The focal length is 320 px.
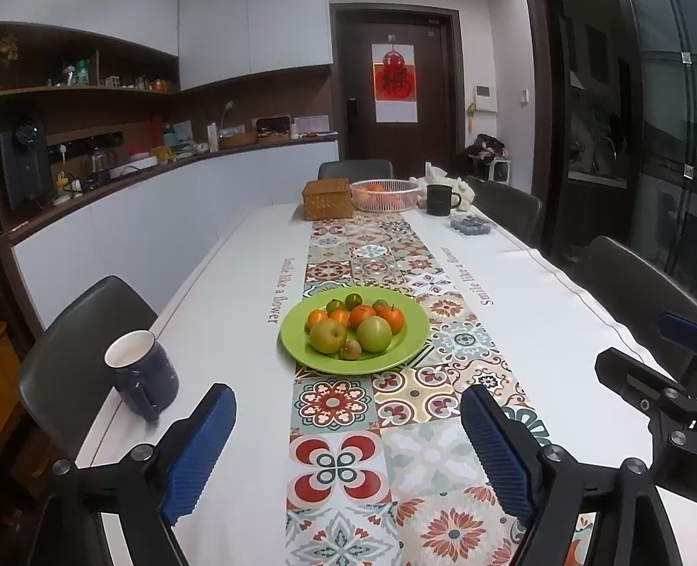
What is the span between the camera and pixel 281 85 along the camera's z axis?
1.943 metres

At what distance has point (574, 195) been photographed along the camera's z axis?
1.773 m

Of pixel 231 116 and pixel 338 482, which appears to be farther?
pixel 231 116

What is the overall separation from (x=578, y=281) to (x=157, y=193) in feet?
5.488

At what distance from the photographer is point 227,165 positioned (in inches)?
75.74

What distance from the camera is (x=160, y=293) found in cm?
133.1

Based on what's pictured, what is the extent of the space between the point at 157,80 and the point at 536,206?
2297 mm

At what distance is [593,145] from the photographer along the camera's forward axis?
207.4 cm

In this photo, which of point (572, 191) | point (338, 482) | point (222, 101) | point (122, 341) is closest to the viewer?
point (338, 482)

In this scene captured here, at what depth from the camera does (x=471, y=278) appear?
24.56 inches

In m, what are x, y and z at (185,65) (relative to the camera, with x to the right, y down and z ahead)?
(-1.068, -1.460, 1.561)

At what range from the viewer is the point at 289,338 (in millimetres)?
452

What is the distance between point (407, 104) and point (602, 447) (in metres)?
2.545

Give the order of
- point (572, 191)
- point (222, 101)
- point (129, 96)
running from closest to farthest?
point (129, 96) → point (572, 191) → point (222, 101)

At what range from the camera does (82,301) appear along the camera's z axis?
0.442 meters

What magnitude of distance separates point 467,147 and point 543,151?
26.14 inches

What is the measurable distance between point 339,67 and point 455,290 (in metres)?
2.203

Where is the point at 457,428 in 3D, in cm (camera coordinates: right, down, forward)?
(12.1, 15.9, 31.4)

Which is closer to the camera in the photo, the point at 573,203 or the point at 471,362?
the point at 471,362

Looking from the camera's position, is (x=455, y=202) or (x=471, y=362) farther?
(x=455, y=202)

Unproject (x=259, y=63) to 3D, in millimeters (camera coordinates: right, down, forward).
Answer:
(-557, -1391, 1626)

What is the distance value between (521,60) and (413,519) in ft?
8.023

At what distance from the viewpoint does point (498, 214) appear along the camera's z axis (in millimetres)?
975
